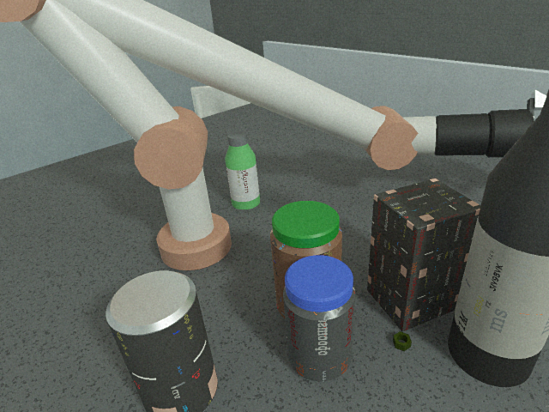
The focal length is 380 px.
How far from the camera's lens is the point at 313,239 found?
1.139 ft

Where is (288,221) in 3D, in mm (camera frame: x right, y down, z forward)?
(14, 15, 370)

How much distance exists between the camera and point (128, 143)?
92.7 cm

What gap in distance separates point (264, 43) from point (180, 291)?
99.3 centimetres

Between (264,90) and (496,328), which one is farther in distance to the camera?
(264,90)

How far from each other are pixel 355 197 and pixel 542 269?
0.383m

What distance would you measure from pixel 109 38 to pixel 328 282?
32.5 cm

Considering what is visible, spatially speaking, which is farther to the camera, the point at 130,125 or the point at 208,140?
the point at 208,140

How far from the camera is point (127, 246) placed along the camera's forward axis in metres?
0.564

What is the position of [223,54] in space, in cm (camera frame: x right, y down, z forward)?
(-5.7, -16.9, 42.8)

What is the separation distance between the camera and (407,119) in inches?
21.53

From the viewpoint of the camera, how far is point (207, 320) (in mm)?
430

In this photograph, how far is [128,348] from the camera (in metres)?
0.279

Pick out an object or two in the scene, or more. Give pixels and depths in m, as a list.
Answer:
- box (419,251): 0.339 m
- jar (319,317): 0.306 m
- bottle (539,212): 0.243 m

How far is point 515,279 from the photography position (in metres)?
0.273

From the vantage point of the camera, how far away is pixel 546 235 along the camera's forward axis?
0.247m

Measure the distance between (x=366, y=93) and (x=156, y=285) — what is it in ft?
2.556

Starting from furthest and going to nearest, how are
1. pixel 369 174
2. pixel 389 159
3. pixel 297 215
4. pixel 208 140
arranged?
pixel 208 140
pixel 369 174
pixel 389 159
pixel 297 215
